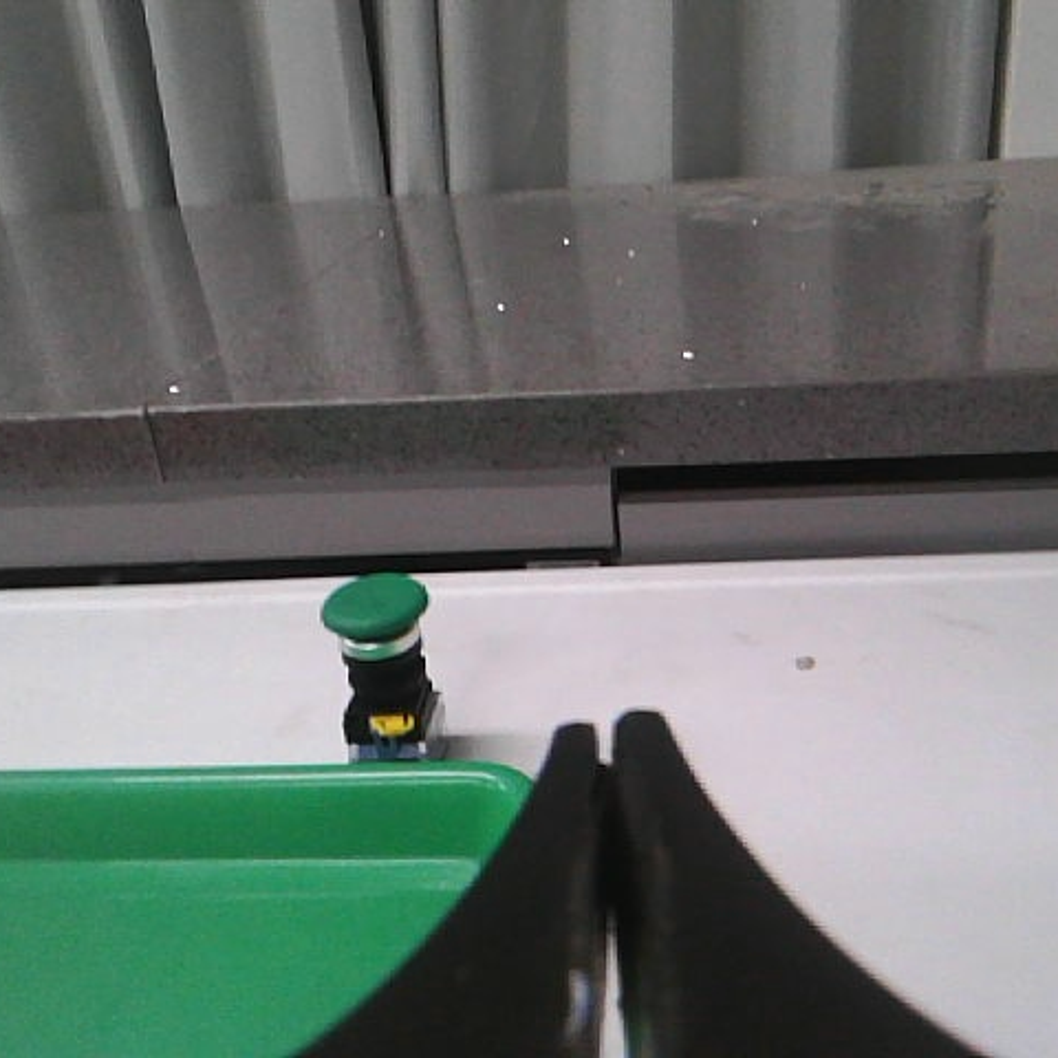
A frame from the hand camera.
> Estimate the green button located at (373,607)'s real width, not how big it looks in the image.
3.6 cm
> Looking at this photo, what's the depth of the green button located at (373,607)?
38.2 cm
